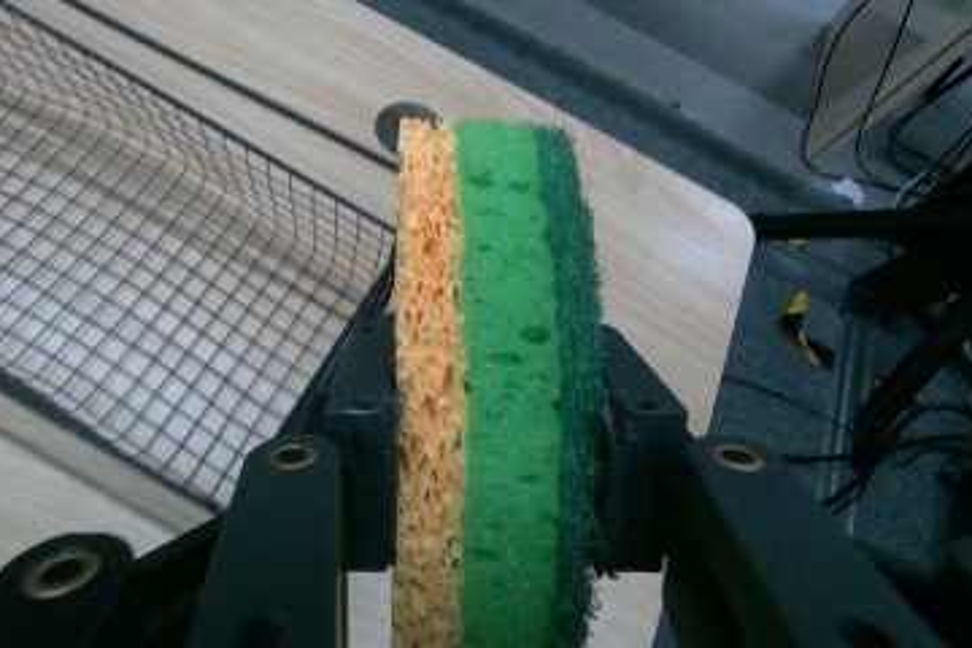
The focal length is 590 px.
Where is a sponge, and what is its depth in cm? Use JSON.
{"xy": [498, 276], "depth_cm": 7.5}
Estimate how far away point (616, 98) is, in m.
1.280
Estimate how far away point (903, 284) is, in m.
1.058
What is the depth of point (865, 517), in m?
1.004
